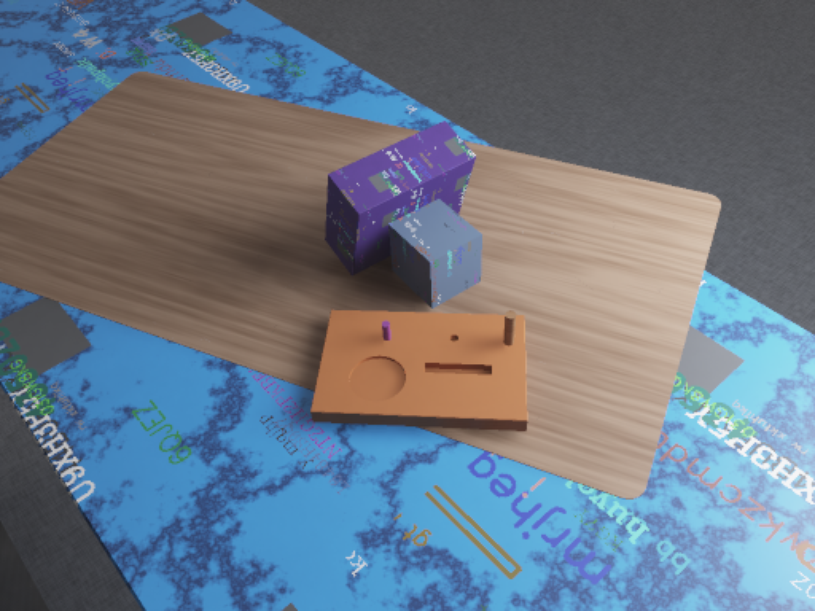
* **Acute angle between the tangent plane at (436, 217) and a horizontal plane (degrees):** 0
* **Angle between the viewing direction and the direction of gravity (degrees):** 43
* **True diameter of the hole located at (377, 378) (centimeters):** 4.4
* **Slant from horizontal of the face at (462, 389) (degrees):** 0
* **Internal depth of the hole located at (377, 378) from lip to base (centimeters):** 0.3
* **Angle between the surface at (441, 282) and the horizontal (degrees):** 90
